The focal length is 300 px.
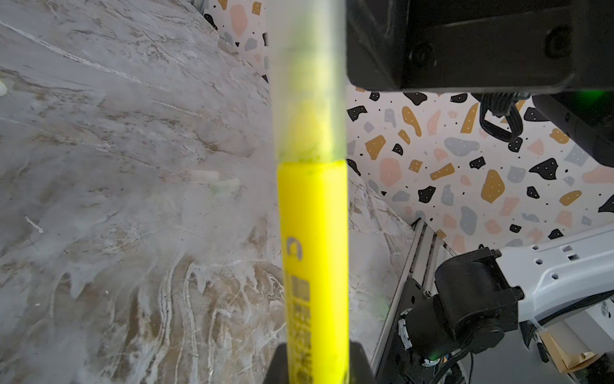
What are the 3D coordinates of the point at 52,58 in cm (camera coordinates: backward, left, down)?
(-37.5, 30.1, -14.9)

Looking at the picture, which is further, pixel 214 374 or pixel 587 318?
pixel 587 318

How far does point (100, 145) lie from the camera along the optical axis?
0.33m

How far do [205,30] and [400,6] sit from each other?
666 mm

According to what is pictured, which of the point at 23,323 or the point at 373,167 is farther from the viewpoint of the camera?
the point at 373,167

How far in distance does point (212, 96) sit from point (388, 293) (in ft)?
1.35

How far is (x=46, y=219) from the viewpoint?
0.26 meters

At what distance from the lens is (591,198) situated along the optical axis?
51.8cm

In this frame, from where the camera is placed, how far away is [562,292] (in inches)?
11.45

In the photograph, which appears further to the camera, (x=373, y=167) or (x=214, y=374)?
(x=373, y=167)

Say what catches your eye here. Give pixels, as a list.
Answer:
- frosted clear pen cap (305, 43)
- yellow pen (314, 278)

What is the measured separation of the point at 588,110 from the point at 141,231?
35.7 cm

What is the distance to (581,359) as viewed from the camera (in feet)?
1.92

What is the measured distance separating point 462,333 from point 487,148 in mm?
381

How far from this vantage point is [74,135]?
0.32 meters

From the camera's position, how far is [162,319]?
10.16 inches

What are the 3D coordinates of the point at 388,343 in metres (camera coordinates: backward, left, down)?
(-0.371, -0.104, 0.180)

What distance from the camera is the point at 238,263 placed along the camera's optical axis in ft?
1.09
